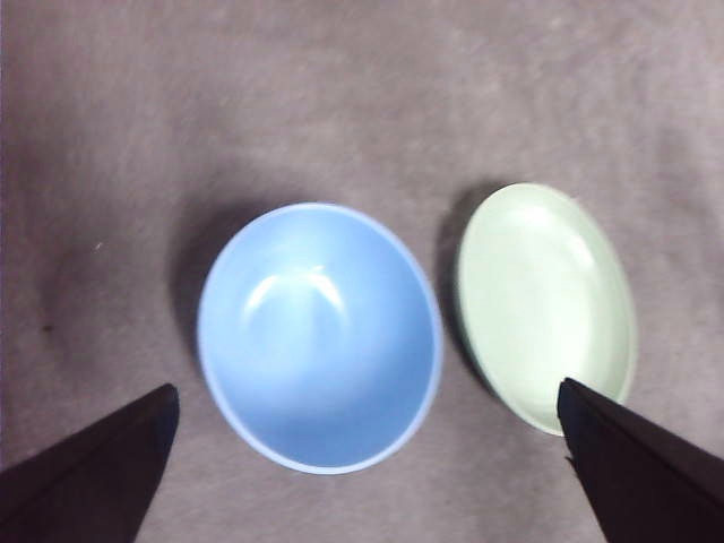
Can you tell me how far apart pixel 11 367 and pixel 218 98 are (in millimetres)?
186

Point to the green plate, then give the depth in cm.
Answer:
[545, 306], 43.0 cm

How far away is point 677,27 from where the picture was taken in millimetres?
725

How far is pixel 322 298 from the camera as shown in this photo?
316 mm

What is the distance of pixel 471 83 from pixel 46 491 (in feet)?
1.464

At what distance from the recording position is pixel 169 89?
302 millimetres

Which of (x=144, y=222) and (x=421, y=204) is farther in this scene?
(x=421, y=204)

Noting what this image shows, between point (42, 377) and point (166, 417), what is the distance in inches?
6.32

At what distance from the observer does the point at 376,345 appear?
316 millimetres

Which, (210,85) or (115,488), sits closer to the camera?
(115,488)

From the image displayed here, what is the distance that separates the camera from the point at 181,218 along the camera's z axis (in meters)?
0.289

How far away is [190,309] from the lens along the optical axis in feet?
0.926

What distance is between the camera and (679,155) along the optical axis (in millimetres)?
636

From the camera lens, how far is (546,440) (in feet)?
1.318

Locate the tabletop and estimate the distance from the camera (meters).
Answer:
[339, 102], 0.368 meters

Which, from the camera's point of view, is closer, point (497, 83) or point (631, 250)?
point (497, 83)

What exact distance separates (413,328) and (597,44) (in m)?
0.468

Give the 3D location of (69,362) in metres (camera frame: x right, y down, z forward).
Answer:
(-0.142, 0.043, 0.244)

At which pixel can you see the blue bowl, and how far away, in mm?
[320, 336], 312 mm

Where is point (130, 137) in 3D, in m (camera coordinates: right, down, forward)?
(-0.132, -0.074, 0.284)
